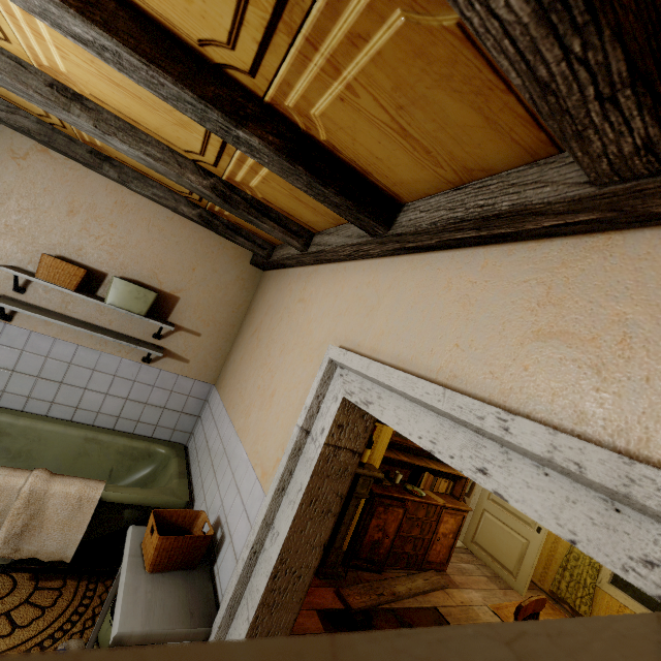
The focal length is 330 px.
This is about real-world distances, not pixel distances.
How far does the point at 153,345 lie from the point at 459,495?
461 cm

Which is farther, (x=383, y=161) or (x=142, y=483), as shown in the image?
(x=142, y=483)

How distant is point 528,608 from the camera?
2.47 meters

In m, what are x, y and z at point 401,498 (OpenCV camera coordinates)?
(0.87, 2.07, 4.09)

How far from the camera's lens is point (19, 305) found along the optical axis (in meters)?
2.58

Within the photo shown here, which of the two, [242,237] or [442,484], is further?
[442,484]

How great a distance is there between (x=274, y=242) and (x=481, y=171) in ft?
6.56

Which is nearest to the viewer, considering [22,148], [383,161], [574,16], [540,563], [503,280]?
[574,16]

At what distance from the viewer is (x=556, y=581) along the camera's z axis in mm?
5160

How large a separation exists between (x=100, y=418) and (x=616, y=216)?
383 cm

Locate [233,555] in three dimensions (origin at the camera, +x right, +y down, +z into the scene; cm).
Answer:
(-51, 119, 176)

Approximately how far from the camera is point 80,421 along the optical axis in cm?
304

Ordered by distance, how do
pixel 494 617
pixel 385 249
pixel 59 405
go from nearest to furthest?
pixel 385 249
pixel 59 405
pixel 494 617

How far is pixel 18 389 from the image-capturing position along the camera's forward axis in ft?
9.25

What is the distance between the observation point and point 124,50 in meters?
0.88

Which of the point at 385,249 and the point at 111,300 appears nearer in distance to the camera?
the point at 385,249

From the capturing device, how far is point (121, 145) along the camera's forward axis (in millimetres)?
1602

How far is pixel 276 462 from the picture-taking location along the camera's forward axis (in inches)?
68.8

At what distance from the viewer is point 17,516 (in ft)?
6.64

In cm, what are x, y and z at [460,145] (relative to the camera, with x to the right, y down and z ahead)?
(35, -50, 88)

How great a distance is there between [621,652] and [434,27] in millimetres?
942

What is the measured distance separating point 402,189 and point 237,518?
1.90 m

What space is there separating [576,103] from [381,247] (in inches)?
38.2
